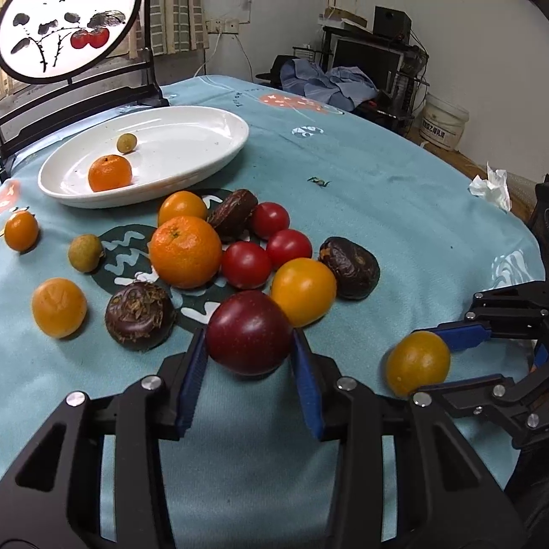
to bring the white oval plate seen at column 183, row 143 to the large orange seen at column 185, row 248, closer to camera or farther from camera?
closer

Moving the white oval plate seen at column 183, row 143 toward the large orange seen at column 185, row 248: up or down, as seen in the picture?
down

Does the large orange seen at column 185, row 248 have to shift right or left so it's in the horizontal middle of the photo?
right

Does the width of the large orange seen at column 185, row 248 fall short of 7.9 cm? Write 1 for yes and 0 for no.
1

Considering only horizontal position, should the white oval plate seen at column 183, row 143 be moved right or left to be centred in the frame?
right

